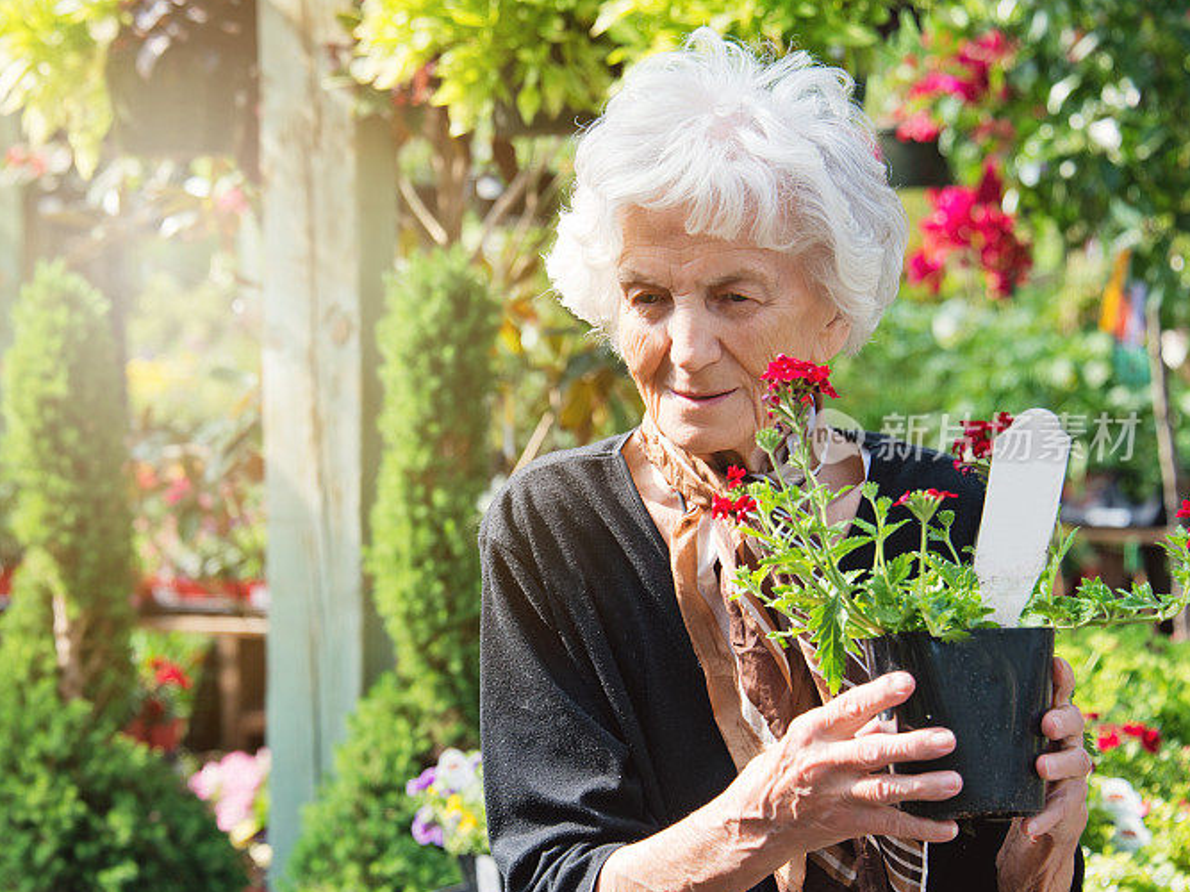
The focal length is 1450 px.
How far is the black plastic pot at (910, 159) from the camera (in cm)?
307.6
